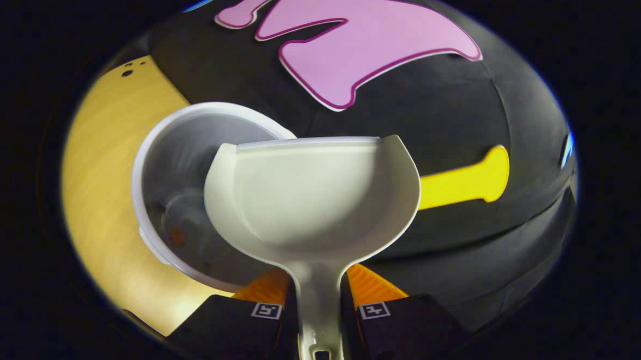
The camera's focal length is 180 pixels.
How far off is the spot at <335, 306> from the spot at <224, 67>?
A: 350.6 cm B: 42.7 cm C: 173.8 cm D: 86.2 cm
B
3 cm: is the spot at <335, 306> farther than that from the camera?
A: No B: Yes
B
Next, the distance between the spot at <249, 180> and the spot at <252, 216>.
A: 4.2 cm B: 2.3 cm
A
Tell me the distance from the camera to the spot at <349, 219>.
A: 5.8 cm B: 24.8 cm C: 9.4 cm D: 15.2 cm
D
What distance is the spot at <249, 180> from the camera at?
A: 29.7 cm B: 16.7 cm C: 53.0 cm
B
